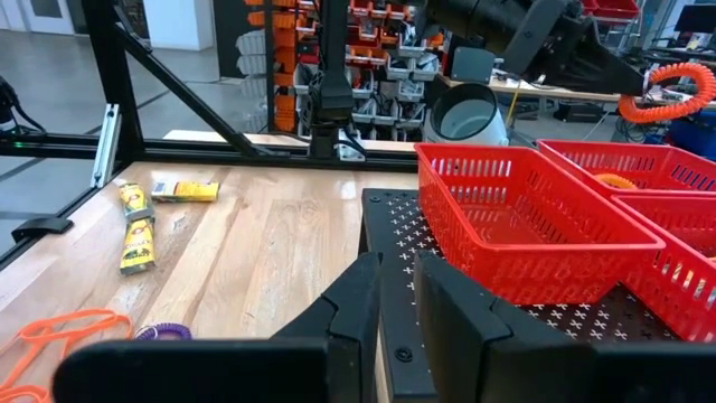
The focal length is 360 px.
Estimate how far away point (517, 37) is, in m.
0.260
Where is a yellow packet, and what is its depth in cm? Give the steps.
Pixel: (138, 253)
Endpoints: (124, 246), (153, 245)
Size in pixels = sqrt((153 - 124)^2 + (246 - 245)^2) = 29 px
True size: about 3.3 cm
Depth = focal length * true size / size in pixels = 360 * 3.3 / 29 = 41.0 cm
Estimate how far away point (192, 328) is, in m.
0.361
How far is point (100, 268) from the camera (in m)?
0.426
